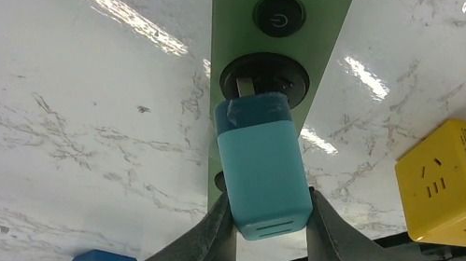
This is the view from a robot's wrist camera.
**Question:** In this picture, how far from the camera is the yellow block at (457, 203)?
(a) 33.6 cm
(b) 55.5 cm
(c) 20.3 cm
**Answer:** c

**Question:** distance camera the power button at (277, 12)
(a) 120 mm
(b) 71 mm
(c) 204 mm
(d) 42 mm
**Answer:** a

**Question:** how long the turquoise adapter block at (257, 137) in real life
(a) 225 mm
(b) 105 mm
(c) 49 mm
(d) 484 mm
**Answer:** c

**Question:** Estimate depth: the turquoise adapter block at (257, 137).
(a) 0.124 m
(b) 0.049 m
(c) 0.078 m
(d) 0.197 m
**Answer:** a

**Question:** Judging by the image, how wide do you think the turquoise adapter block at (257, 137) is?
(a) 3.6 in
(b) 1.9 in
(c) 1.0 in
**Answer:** c

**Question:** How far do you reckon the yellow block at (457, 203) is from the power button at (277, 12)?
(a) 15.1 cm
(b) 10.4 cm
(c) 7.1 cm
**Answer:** a

